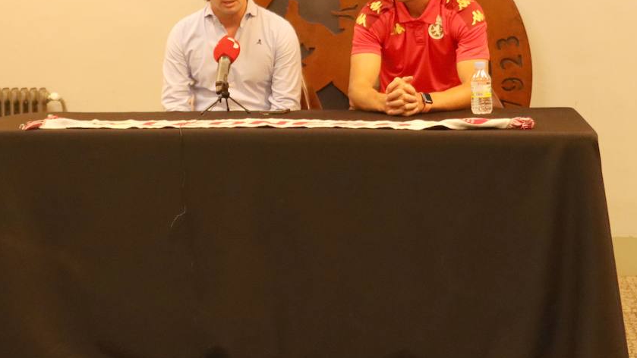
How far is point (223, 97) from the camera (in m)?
2.725
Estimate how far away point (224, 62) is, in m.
2.830
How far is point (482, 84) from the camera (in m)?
2.695
